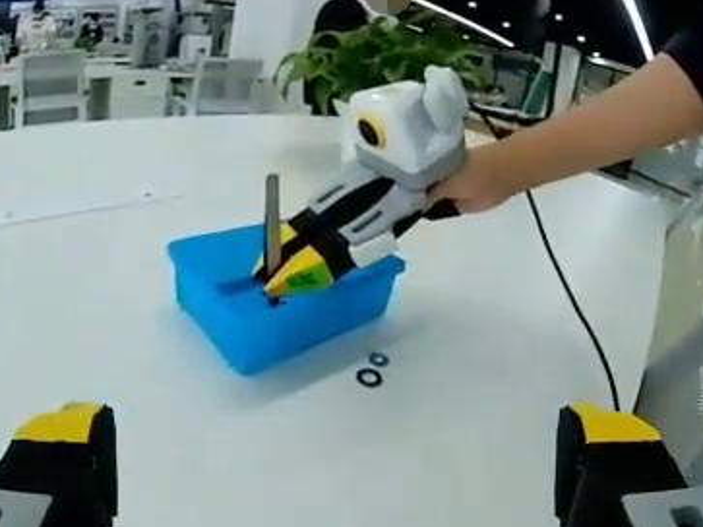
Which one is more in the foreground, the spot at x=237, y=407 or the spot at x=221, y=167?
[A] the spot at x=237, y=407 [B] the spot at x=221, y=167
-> [A] the spot at x=237, y=407
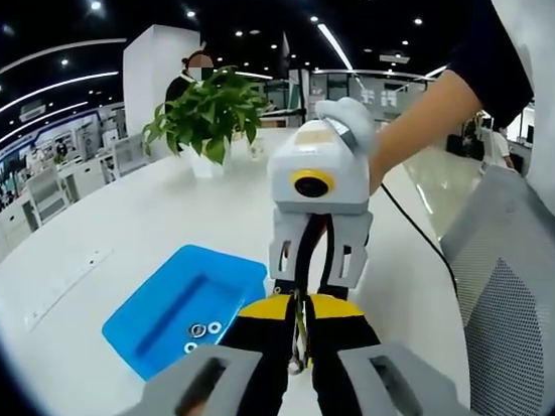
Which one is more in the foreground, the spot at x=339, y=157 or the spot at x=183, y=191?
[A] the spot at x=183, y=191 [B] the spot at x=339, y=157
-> [B] the spot at x=339, y=157
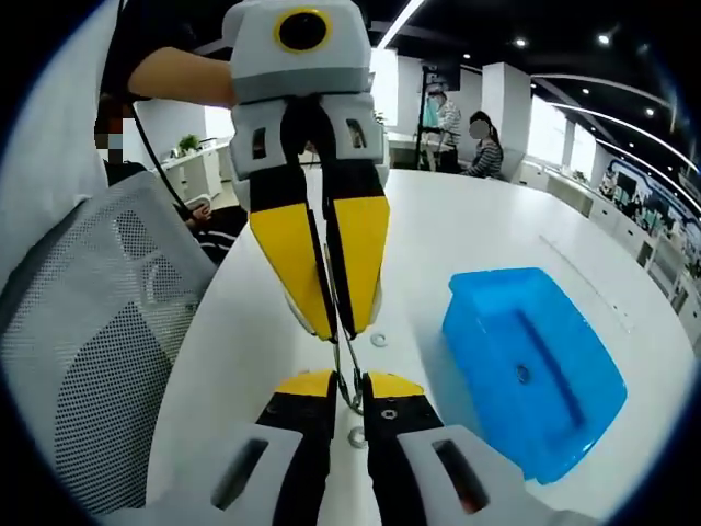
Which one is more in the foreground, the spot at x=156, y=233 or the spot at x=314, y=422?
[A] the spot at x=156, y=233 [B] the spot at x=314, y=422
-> [B] the spot at x=314, y=422
